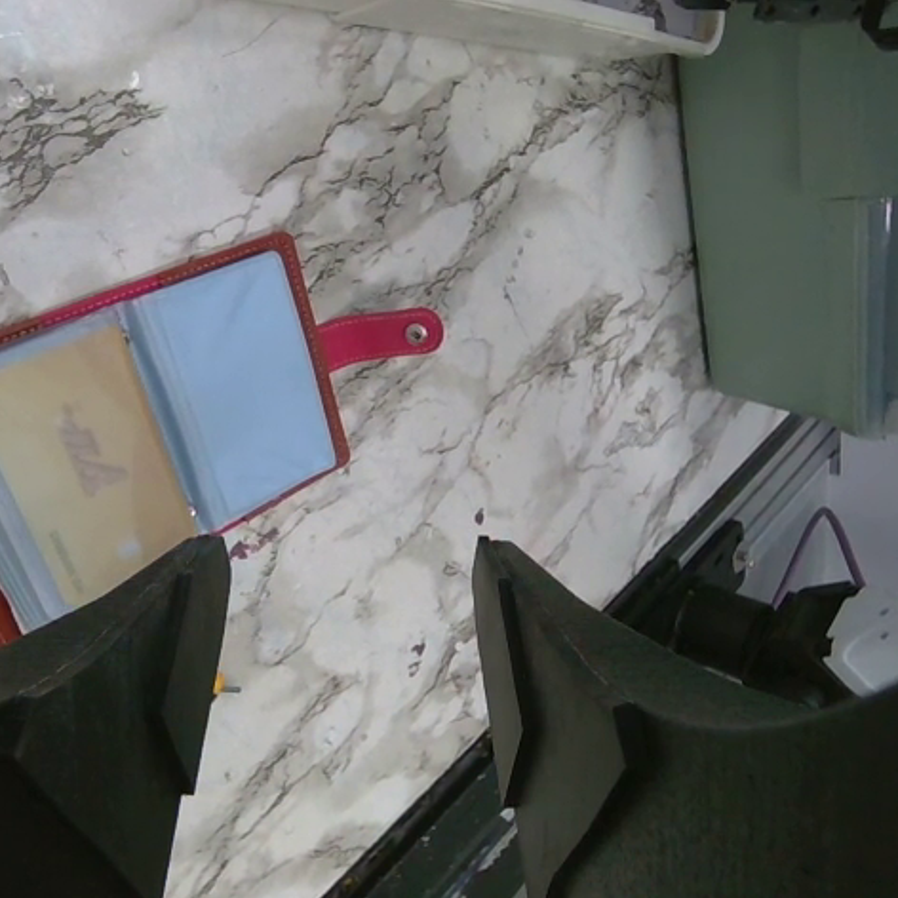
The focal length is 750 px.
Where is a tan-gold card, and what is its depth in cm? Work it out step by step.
Position in the image: (61, 413)
Edge pixels: (14, 497), (159, 434)
Span in pixels = sqrt((159 - 14)^2 + (497 - 434)^2) = 158 px
Physical span ≈ 5.2 cm
Depth = focal length * physical span / span in pixels = 750 * 5.2 / 158 = 24.7 cm
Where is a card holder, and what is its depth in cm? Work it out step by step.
Position in the image: (231, 358)
Edge pixels: (110, 289), (230, 523)
Span in pixels = sqrt((230 - 110)^2 + (523 - 289)^2) = 263 px
Physical span ≈ 9.9 cm
Depth = focal length * physical span / span in pixels = 750 * 9.9 / 263 = 28.2 cm
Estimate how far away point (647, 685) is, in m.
0.08
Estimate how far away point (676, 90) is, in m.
0.46
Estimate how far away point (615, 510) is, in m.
0.51
